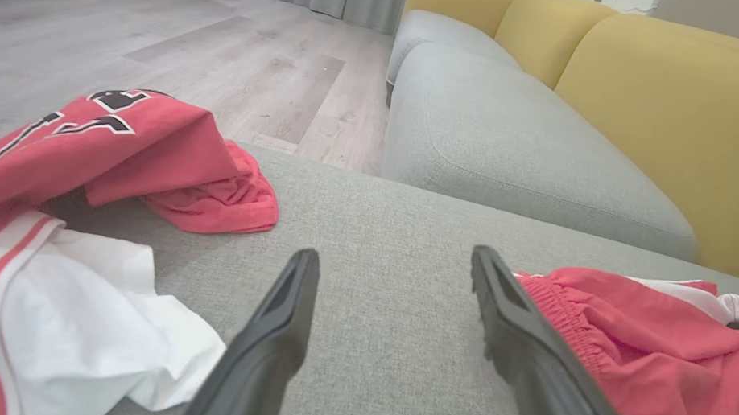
<question>Which is nearer to the camera, would you say: the spot at (520, 18) or the spot at (361, 217)?</question>
<answer>the spot at (361, 217)</answer>
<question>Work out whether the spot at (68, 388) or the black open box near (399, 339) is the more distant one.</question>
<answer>not in frame</answer>
<question>Which object has the greater depth, the spot at (686, 69) or the spot at (250, 40)?</question>
<answer>the spot at (250, 40)</answer>
